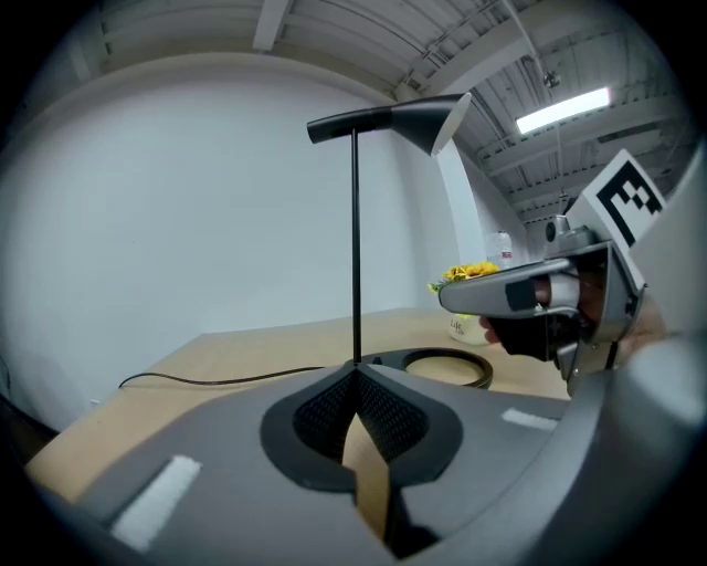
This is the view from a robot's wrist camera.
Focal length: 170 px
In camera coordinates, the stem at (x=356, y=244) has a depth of 9.2 in.
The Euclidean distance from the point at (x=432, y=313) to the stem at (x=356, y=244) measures 23.3 in.
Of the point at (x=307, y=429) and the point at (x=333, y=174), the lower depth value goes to the point at (x=307, y=429).
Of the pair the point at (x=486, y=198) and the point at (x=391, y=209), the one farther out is the point at (x=486, y=198).
